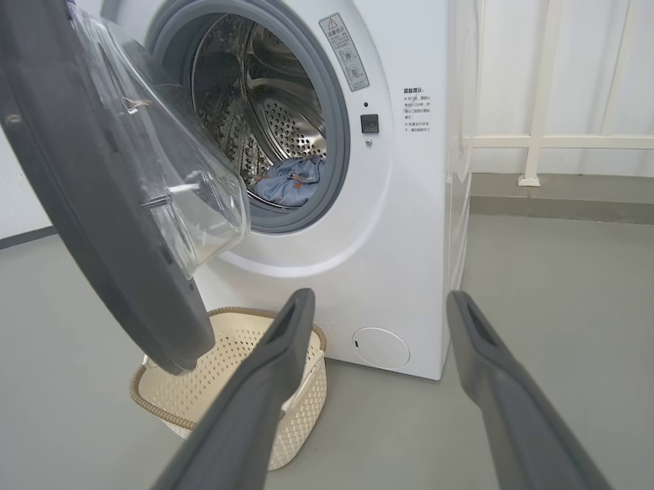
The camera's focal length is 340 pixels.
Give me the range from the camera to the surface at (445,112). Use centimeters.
About 34.0 centimeters from the camera.
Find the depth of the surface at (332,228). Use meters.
Looks like 0.503 meters.
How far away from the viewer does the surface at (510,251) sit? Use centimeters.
Roughly 86.8 centimeters from the viewpoint.
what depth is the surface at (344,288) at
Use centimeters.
Close to 53.1 centimeters.
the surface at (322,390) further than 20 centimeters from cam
yep
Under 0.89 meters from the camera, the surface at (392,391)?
yep
